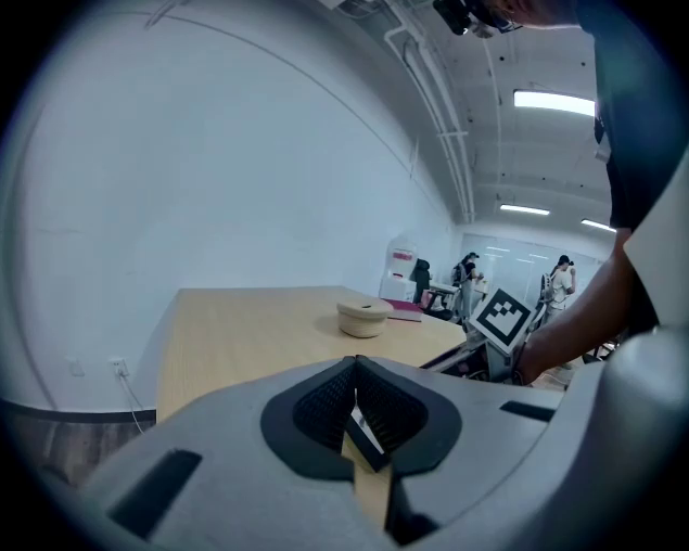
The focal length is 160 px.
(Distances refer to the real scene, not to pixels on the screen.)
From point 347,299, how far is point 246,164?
2.599ft

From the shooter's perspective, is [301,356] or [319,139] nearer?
[301,356]

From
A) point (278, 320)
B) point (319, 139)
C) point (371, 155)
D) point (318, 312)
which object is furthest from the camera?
point (371, 155)

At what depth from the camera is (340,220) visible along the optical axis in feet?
3.77

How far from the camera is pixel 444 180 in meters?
2.91

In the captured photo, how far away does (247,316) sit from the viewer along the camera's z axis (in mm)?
487

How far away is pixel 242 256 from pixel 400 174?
1.78m

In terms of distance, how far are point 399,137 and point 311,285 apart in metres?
1.91

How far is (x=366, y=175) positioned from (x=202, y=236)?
1235 mm

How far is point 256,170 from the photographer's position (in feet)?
2.23

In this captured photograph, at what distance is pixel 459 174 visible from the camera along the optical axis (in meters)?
2.18

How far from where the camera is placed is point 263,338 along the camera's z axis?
387mm

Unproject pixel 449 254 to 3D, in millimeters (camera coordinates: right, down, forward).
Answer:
(3054, -620, 4250)

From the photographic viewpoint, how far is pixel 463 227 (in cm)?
425.0

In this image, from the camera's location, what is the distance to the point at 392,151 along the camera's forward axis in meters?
1.44

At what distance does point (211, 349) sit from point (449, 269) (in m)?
5.39

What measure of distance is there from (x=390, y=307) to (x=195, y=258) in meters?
0.84

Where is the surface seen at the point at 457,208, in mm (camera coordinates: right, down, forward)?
(3405, -2033, 4168)

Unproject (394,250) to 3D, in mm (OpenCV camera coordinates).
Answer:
(523, -269, 1663)

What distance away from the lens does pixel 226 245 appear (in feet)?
2.19

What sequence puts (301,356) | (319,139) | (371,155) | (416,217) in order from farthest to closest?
1. (416,217)
2. (371,155)
3. (319,139)
4. (301,356)

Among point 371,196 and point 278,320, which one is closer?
point 278,320

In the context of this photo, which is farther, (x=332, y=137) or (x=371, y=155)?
(x=371, y=155)
